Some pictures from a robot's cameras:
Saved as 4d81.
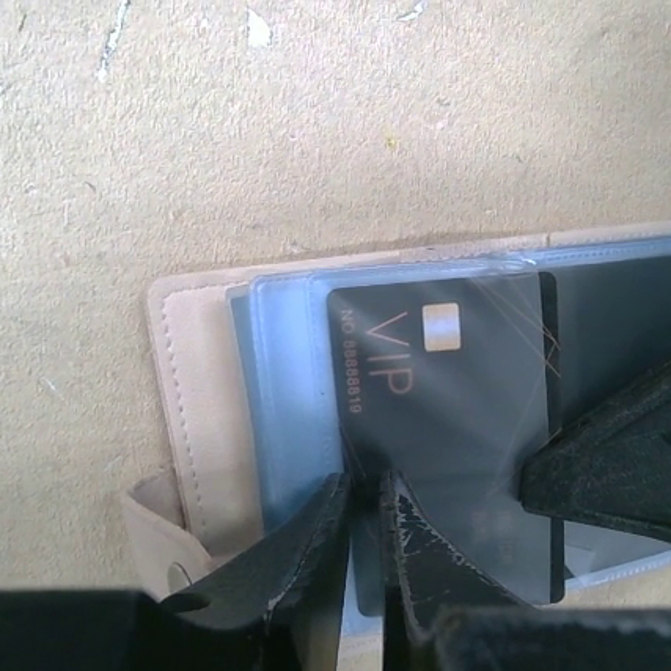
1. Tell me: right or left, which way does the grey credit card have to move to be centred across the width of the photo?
Left
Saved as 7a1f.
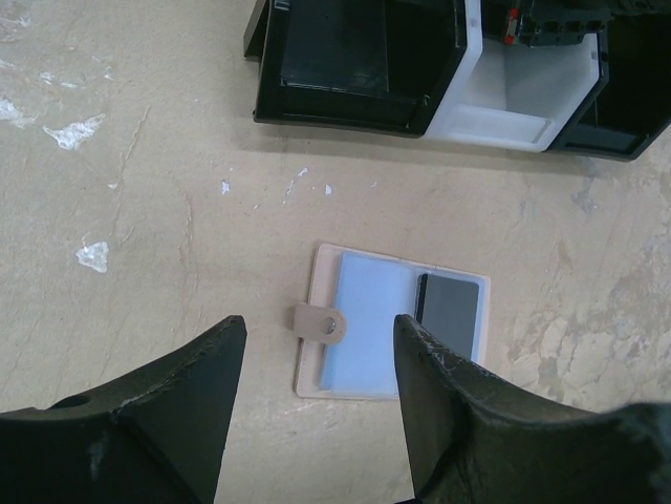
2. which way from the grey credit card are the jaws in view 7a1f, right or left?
Left
